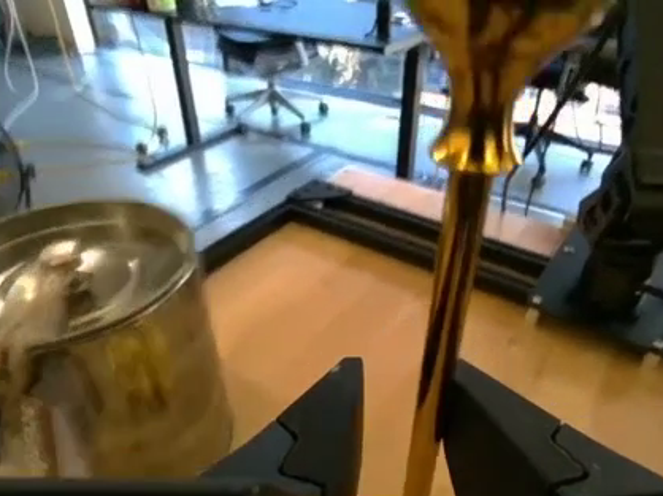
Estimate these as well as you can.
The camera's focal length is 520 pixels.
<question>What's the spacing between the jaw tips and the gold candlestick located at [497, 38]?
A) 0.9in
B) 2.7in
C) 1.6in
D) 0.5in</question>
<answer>B) 2.7in</answer>
